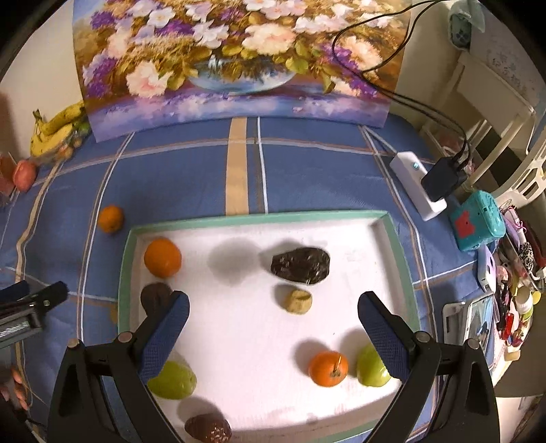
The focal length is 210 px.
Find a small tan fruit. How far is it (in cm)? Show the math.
Pixel: (298, 300)
Opposite edges: (285, 298), (311, 306)
Size in the image = √((311 − 285)² + (306 − 298)²) = 27 px
Real size ≈ 2.4 cm
Distance = focal length × real size / size in the image = 210 × 2.4 / 27 = 18.7 cm
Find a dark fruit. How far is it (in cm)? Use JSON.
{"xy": [300, 265], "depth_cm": 18.5}
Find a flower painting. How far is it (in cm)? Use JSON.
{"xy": [235, 58], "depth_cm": 22.9}
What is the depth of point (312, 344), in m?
0.18
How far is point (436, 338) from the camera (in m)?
0.18
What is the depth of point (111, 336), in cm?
15.9
